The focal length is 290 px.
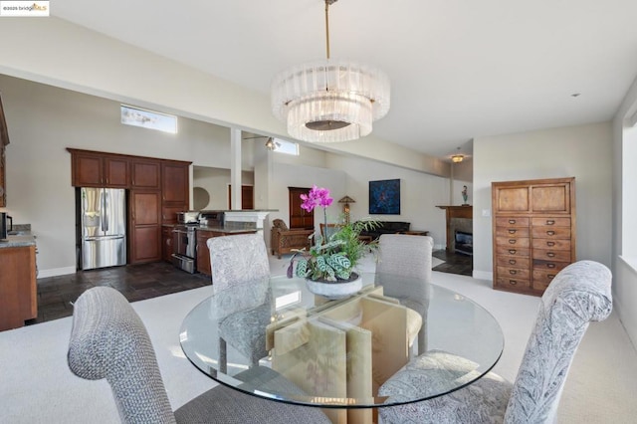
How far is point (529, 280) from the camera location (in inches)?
158

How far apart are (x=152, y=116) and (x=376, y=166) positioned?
6404mm

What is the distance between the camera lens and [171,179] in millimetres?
6562

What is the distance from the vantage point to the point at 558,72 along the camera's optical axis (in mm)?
2564

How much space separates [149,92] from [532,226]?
472cm

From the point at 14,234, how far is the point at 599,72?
288 inches

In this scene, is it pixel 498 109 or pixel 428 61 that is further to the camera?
pixel 498 109

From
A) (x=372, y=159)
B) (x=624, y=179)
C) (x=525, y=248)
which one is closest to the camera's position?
(x=624, y=179)

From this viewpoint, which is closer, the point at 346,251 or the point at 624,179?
the point at 346,251

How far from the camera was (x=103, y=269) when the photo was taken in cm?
552

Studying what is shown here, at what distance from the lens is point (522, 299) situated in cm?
380

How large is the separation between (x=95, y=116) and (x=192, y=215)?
8.34 ft

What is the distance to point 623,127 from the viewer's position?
3.17 meters

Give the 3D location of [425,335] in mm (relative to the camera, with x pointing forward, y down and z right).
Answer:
(1563, 664, 573)

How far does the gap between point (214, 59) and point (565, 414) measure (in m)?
3.41

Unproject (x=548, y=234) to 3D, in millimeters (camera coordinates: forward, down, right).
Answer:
(3883, 298, 3065)

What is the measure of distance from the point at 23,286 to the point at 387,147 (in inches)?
201

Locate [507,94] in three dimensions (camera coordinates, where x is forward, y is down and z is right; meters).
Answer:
(3.06, -1.24, 1.98)

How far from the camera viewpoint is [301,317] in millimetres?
1604

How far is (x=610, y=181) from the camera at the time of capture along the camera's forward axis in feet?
12.9

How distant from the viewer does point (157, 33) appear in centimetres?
204

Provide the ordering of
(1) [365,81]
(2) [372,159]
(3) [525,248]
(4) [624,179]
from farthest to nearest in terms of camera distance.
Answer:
1. (2) [372,159]
2. (3) [525,248]
3. (4) [624,179]
4. (1) [365,81]

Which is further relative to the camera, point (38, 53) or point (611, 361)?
point (611, 361)
